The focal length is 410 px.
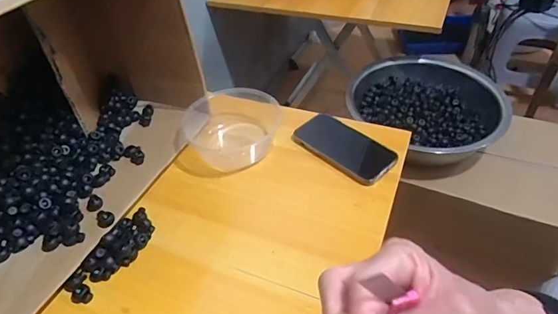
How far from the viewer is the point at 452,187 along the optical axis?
805mm

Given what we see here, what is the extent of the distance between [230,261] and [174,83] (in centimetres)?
30.3

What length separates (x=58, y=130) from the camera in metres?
0.577

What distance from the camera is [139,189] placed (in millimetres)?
555

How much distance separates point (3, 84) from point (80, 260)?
28.1cm

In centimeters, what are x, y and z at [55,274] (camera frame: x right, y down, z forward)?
(-25.2, 13.0, 47.3)

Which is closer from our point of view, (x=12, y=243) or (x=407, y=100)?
(x=12, y=243)

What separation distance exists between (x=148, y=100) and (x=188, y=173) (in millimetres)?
175

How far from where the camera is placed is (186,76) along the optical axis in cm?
62.3

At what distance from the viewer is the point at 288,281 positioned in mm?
458

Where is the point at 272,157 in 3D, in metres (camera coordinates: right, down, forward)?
(-0.010, -0.001, 0.600)

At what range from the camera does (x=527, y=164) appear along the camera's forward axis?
0.835 metres

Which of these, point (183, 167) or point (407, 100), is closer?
point (183, 167)

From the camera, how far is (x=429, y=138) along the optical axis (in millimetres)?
843

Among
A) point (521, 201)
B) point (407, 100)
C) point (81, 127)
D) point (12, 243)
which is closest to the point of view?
point (12, 243)

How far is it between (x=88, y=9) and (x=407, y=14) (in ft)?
2.714

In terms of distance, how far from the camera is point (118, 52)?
0.615 m

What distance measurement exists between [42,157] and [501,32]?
51.70 inches

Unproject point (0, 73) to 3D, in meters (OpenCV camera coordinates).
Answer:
(-0.389, -0.118, 0.560)

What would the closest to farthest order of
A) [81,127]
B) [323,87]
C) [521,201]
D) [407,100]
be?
[81,127], [521,201], [407,100], [323,87]

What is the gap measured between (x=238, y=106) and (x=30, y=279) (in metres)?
0.370

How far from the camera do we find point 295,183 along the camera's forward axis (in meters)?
0.562
